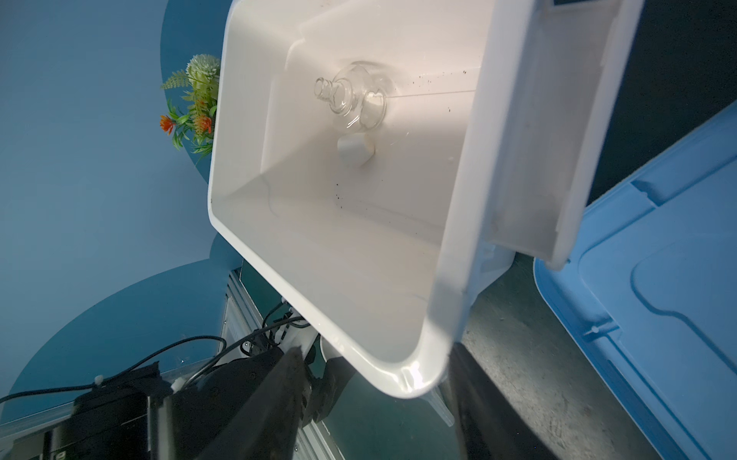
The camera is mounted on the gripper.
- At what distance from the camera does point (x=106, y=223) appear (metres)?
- 0.532 m
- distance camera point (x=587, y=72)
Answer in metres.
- 0.089 m
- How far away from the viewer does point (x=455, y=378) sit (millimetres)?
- 87 mm
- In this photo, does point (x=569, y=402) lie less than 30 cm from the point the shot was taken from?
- Yes
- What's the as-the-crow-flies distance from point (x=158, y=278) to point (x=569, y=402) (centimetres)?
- 79.6 cm
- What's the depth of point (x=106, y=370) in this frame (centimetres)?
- 62.4 cm
